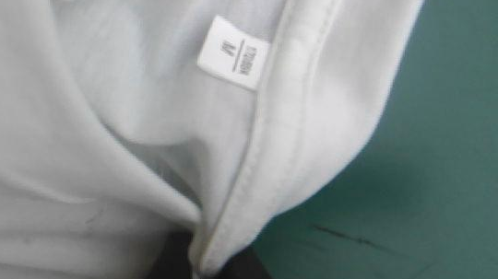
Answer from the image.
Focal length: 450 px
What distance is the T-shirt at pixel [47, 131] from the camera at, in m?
About 0.090 m from the camera.
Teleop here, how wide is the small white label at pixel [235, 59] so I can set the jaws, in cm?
Maybe 1.3 cm.
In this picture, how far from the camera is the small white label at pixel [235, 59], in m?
That's 0.091 m.
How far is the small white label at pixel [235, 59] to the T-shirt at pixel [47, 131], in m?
That's roughly 0.040 m.
